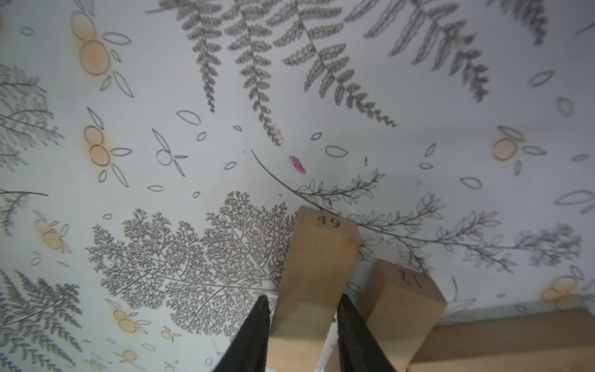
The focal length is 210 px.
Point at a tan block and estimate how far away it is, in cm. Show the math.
Position in the image: (325, 241)
Opposite edges: (280, 286), (339, 300)
Apparent size = sqrt((339 - 280)^2 + (300 - 286)^2) = 61 px
Real size: about 2.4 cm
Depth = focal length * real size / apparent size = 210 * 2.4 / 61 = 8.3 cm
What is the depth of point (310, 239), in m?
0.078
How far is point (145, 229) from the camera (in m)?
0.102
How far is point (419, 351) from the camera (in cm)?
9.2
